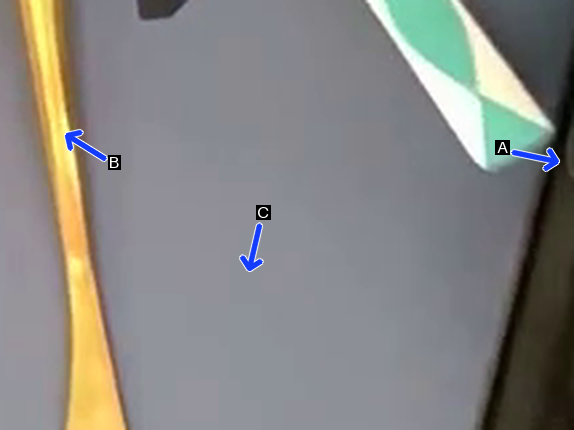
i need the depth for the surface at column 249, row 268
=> 18.5 centimeters
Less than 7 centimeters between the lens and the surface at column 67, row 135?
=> no
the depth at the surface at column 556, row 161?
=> 18.1 centimeters
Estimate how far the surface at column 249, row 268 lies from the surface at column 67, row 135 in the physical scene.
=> 4.8 centimeters
